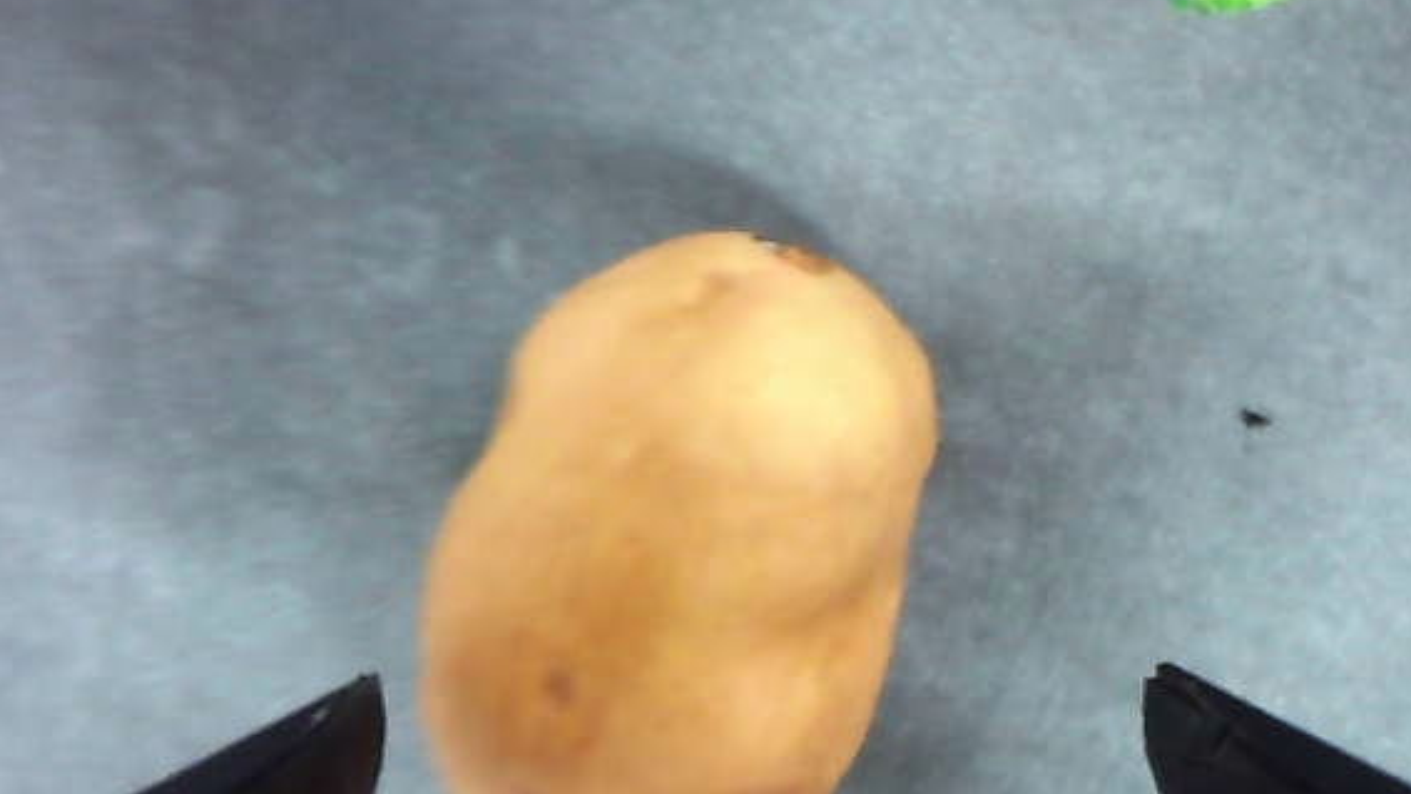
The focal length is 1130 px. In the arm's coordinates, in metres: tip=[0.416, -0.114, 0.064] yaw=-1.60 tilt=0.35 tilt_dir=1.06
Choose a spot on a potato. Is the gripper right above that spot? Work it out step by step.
Potato: at (685, 571)
Going straight down, the gripper lands at: (773, 700)
Error right in the image ~ -0.009 m
Error up in the image ~ 0.016 m
Image right, in the arm's axes = (cos(yaw), sin(yaw)) = (cos(-1.60), sin(-1.60)) = (-0.029, -1.000)
Image up, in the arm's axes = (-sin(yaw), cos(yaw)) = (1.000, -0.029)
Move = error right * image right + error up * image up = -0.009 * (-0.029, -1.000) + 0.016 * (1.000, -0.029) = (0.016, 0.009) m
New position = tip + move = (0.416, -0.114) + (0.016, 0.009) = (0.432, -0.105) m
Distance to move = sqrt(0.016**2 + 0.009**2) = 0.018 m
Lined up (within 0.02 m)? 0.018 < 0.02, so yes
